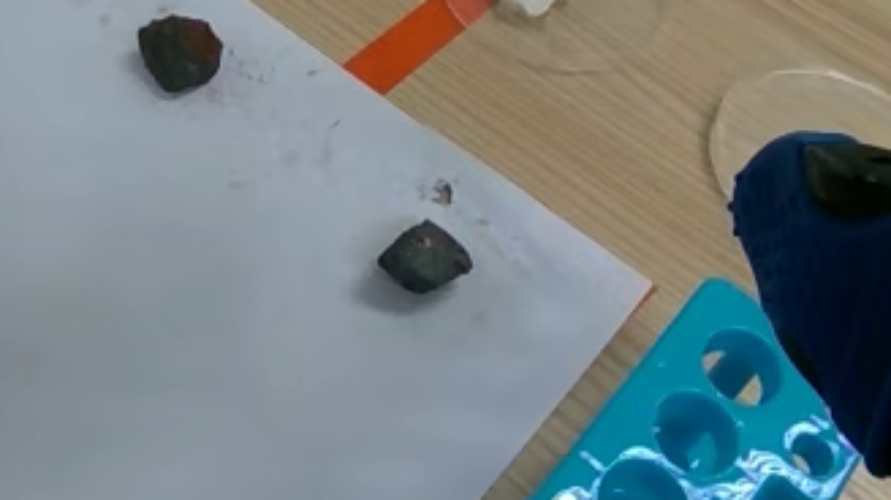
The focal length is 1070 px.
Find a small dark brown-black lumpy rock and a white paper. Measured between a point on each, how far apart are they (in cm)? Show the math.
Small dark brown-black lumpy rock: pixel (427, 259), depth ≈ 32.2 cm
White paper: pixel (137, 441), depth ≈ 29.3 cm
Difference in the image plane ≈ 9.4 cm
Depth difference = 32.2 - 29.3 = 2.9 cm
Distance = √(difference in the image plane² + depth difference²) = √(9.4² + 2.9²) = 9.8 cm
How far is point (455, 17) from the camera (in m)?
0.412
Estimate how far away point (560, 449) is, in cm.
30.8
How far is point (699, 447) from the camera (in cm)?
29.5
